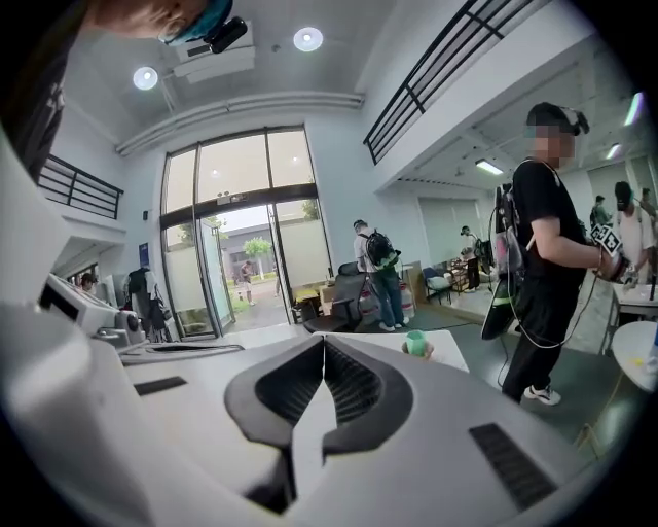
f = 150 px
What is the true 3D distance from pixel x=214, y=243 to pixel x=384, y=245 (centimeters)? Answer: 345.2 centimeters
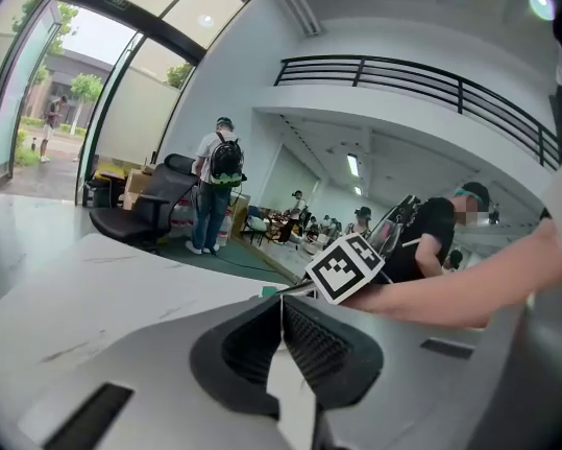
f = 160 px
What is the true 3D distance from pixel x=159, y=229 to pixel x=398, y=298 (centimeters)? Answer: 148.3 centimeters
